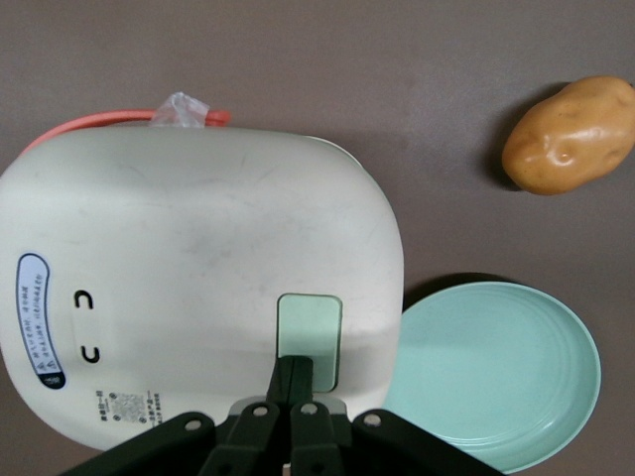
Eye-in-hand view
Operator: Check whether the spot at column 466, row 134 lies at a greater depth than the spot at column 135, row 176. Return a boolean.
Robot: true
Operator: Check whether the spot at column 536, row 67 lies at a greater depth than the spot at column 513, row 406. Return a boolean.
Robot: false
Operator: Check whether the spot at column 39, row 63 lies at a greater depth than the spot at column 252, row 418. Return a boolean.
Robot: true
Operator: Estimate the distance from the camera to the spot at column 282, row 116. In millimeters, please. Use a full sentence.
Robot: Along the camera's viewing axis, the spot at column 282, row 116 is 312 millimeters out.
